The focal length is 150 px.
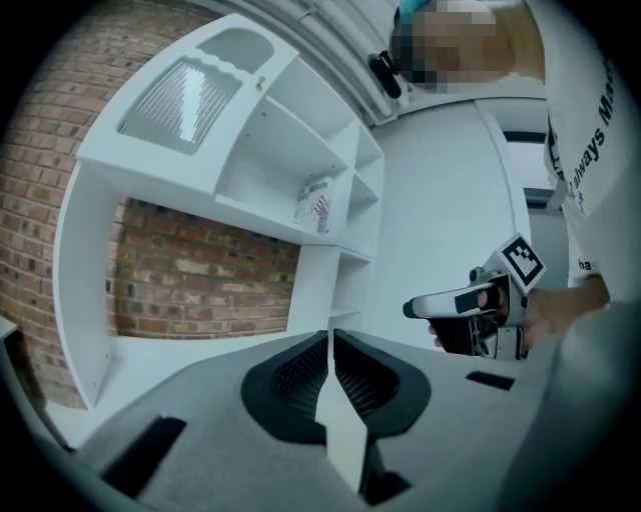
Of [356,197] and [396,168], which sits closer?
[356,197]

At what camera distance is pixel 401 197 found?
39.83 inches

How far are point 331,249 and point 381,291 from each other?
622mm

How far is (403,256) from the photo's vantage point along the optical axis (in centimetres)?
93.8

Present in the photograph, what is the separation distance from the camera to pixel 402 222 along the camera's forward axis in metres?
0.98

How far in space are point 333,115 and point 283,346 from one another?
88.4 cm

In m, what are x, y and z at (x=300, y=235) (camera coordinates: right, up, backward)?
(-0.081, 0.064, -0.465)

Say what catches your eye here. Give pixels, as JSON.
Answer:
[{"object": "board", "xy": [345, 440]}]

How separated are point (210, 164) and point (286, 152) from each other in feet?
1.23

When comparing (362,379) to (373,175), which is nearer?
(362,379)

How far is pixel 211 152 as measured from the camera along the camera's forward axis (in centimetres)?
20.8

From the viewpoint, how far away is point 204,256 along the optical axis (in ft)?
1.51

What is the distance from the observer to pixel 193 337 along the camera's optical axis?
42.3cm

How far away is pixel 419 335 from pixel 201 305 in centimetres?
110.5

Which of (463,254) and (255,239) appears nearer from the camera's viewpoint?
(255,239)

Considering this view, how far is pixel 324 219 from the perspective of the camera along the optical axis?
553mm

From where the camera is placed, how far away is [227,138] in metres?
0.22

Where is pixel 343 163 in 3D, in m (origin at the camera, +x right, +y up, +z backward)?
(0.062, 0.359, -0.531)
